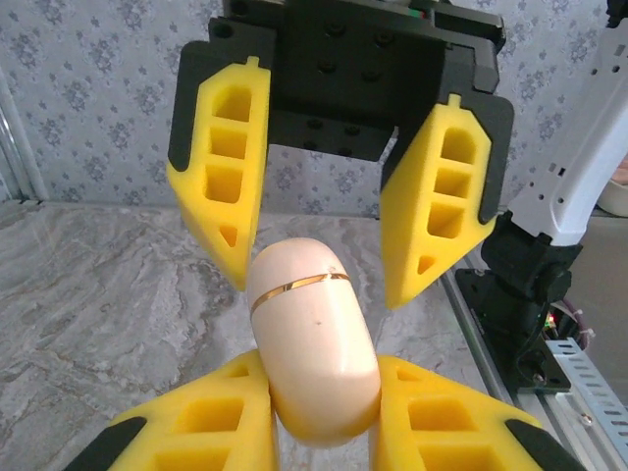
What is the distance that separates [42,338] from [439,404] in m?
0.478

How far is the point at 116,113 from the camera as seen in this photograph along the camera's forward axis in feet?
2.118

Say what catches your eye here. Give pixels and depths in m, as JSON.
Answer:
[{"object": "charging case", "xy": [309, 324], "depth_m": 0.073}]

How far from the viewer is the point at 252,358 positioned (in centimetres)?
8.2

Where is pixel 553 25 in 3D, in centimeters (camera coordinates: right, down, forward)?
(38.0, -33.1, 59.9)

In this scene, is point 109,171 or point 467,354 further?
point 109,171

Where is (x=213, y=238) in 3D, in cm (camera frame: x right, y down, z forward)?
(-2.7, 0.1, 10.5)

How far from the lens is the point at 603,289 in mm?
573

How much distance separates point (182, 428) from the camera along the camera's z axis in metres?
0.064

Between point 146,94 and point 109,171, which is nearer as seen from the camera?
point 146,94

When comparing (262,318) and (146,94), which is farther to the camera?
(146,94)

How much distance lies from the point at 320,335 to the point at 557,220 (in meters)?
0.374

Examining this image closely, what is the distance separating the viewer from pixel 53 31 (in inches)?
22.70

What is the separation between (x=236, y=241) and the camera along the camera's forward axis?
0.105 metres

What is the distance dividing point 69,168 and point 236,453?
0.791 m

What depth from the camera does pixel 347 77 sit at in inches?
5.15

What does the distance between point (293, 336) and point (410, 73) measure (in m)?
0.098

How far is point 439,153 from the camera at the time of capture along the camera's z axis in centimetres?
11.2
